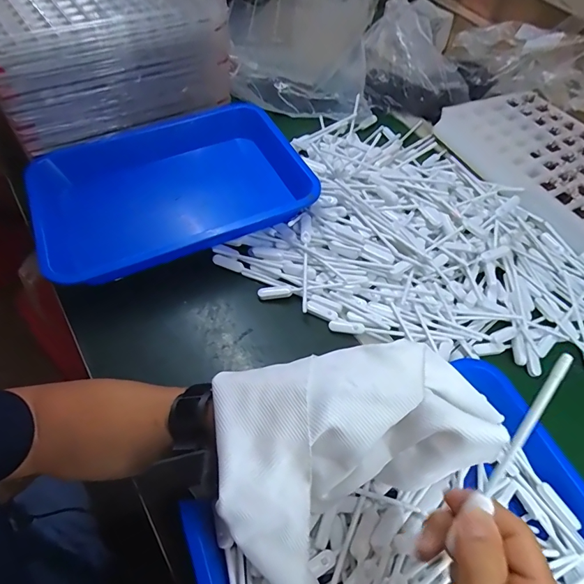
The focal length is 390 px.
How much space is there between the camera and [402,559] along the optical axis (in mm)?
329

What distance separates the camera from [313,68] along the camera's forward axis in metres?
0.911

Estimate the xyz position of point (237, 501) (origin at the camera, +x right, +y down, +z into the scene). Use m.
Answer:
(-0.039, 0.152, 0.276)

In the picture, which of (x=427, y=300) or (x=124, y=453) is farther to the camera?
(x=427, y=300)

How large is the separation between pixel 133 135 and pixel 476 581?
66.9 centimetres

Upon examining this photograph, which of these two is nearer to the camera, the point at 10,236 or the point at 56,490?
the point at 56,490

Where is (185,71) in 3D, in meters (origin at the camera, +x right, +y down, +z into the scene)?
(-0.169, -0.348, 0.649)

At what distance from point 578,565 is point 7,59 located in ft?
2.632

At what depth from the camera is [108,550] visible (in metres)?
0.460

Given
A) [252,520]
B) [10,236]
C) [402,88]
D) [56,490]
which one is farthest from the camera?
[10,236]

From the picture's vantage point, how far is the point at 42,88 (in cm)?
53.5

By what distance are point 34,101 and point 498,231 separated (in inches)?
26.26

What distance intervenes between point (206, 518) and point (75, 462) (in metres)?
0.126

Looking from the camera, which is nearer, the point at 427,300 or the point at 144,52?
the point at 427,300

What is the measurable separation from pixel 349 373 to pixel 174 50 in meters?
0.573

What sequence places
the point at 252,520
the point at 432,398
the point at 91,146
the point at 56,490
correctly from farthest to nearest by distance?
1. the point at 91,146
2. the point at 56,490
3. the point at 432,398
4. the point at 252,520

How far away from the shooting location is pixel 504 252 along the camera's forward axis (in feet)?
1.880

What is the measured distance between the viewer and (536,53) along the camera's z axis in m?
0.811

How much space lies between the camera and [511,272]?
57.6cm

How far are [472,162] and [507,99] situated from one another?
0.205 meters

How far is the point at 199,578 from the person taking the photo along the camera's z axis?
31.0cm

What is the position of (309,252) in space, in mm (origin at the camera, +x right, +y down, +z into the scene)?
(24, -52, 544)

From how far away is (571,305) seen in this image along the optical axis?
54.0cm
